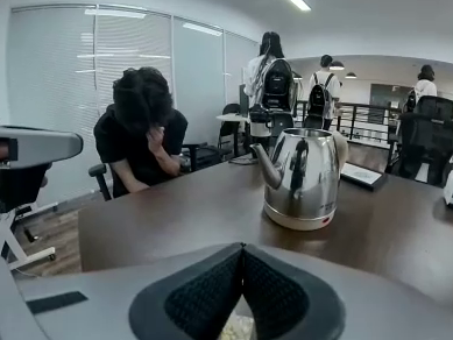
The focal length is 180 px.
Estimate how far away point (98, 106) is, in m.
1.755
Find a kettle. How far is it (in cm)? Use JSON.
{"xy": [302, 174], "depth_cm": 29.6}
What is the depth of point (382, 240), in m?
0.265
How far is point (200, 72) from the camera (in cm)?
274.6
